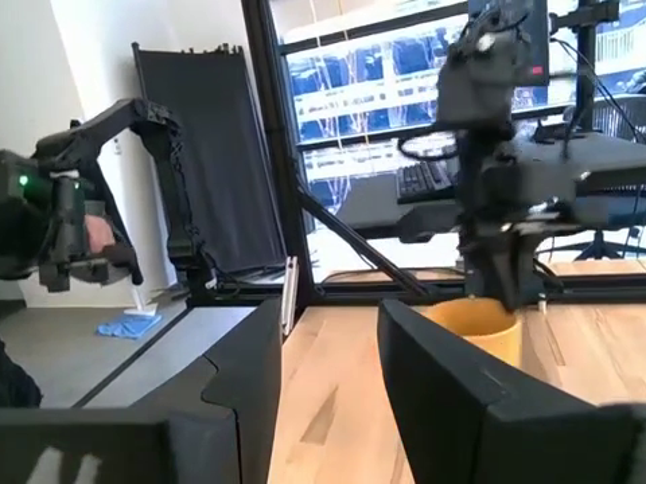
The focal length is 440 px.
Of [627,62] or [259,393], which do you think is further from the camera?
[627,62]

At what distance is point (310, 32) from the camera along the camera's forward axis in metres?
3.843

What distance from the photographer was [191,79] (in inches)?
137.92

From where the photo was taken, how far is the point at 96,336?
10.132 ft

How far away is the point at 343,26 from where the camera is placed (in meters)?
3.771

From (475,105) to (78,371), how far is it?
2.968 meters

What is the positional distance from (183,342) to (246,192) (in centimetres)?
132.6

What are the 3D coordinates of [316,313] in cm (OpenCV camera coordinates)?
(-1.3, 14.1, 85.4)

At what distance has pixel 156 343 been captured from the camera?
287.1 centimetres

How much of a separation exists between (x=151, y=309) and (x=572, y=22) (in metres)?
3.223

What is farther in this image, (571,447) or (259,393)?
(259,393)

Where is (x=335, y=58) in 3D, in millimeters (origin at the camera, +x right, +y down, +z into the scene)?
(113, -1696, 4039)

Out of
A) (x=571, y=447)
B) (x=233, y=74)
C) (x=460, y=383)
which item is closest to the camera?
(x=571, y=447)

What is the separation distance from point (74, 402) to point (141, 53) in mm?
2685

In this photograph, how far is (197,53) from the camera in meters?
3.505

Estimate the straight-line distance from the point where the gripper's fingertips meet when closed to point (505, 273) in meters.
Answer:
0.366

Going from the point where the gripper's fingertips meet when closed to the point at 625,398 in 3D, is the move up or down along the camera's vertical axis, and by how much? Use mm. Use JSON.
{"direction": "down", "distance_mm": 165}

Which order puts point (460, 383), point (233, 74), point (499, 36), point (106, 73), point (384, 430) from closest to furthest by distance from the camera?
1. point (460, 383)
2. point (499, 36)
3. point (384, 430)
4. point (106, 73)
5. point (233, 74)

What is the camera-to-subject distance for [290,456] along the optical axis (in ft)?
1.670

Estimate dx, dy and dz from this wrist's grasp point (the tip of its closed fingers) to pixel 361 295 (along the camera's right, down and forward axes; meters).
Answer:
(0.072, 0.088, 0.773)

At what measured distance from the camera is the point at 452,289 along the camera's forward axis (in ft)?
2.704

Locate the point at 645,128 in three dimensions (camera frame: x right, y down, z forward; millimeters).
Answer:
(2088, -739, 2953)

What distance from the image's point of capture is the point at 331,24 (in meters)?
3.786

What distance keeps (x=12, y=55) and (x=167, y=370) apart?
249.8 cm

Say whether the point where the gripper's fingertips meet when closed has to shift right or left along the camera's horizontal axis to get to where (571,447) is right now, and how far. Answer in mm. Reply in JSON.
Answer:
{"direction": "right", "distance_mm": 21}

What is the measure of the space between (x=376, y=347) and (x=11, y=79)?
11.662 feet

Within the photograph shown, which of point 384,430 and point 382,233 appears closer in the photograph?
point 384,430
